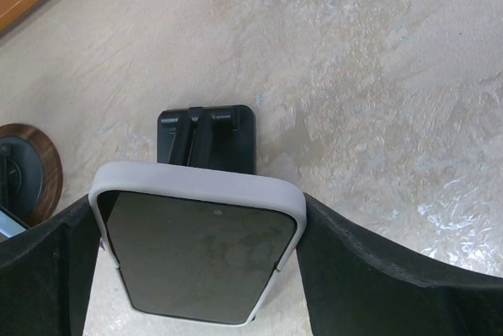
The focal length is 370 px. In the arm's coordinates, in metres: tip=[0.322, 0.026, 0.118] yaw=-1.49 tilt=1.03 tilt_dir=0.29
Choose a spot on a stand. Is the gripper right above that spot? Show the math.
Stand: pixel (207, 134)
Going straight down, the gripper lands at: (198, 201)
Gap right in the picture ≈ -0.021 m (as if seen from straight overhead; perspective puts the point's pixel right of the landing spot)
Gap up in the picture ≈ 0.041 m
Picture right, in the arm's axes = (cos(yaw), sin(yaw)) = (cos(-1.49), sin(-1.49)) = (0.081, -0.997)
Picture up, in the arm's axes = (-sin(yaw), cos(yaw)) = (0.997, 0.081)
Move = gap right · picture right + gap up · picture up = -0.021 · (0.081, -0.997) + 0.041 · (0.997, 0.081) = (0.039, 0.024) m
New position = tip + move = (0.322, 0.026) + (0.039, 0.024) = (0.361, 0.050) m
Length of the move = √(0.039² + 0.024²) = 0.046 m
Lined up (within 0.02 m)? 0.046 ≥ 0.02, so no
